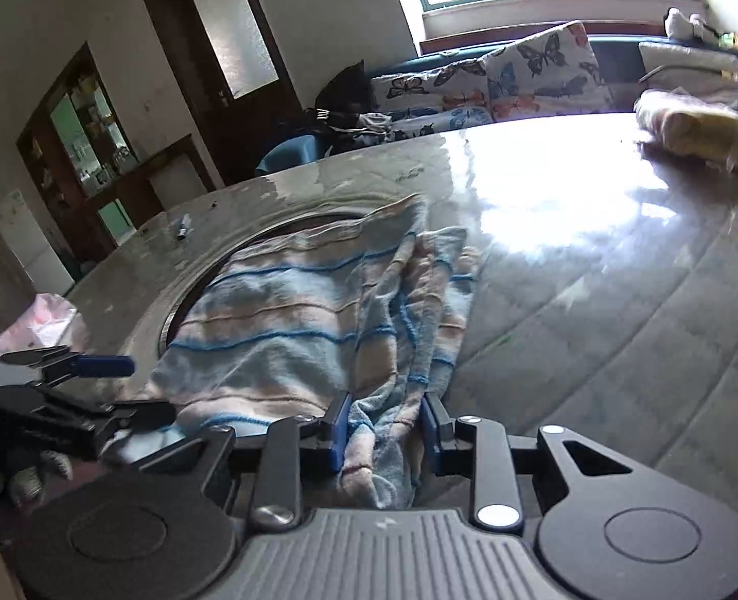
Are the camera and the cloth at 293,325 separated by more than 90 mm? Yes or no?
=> yes
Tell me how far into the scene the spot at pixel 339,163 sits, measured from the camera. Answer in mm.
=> about 537 mm
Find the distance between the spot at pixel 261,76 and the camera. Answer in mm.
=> about 2412 mm
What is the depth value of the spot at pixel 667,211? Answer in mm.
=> about 212 mm
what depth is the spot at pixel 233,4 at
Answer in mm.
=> about 2022 mm
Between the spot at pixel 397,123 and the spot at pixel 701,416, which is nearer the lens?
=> the spot at pixel 701,416
